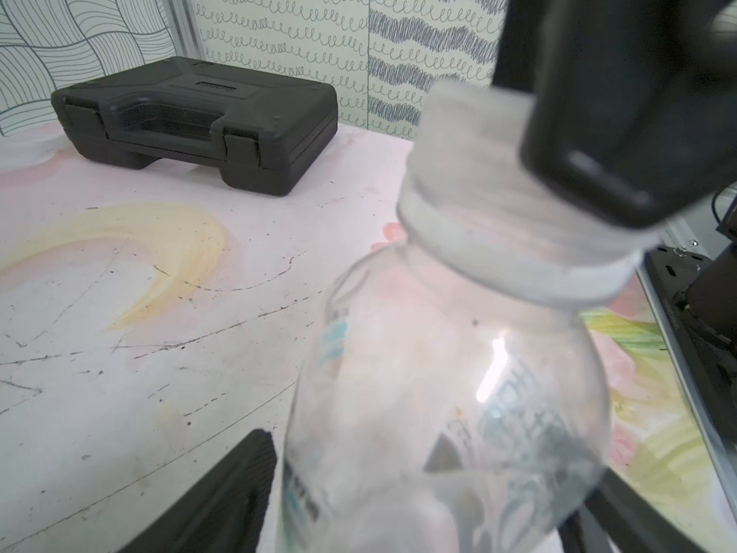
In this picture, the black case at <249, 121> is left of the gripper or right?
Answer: left
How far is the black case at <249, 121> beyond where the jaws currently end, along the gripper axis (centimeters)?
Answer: 26.8 cm
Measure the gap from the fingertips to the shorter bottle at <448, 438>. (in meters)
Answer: 0.041 m
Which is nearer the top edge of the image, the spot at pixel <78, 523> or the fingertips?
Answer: the fingertips
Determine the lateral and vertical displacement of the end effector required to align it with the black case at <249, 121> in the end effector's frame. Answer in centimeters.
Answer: left by 15.4 cm and up by 7.1 cm
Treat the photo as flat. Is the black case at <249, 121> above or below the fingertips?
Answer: above
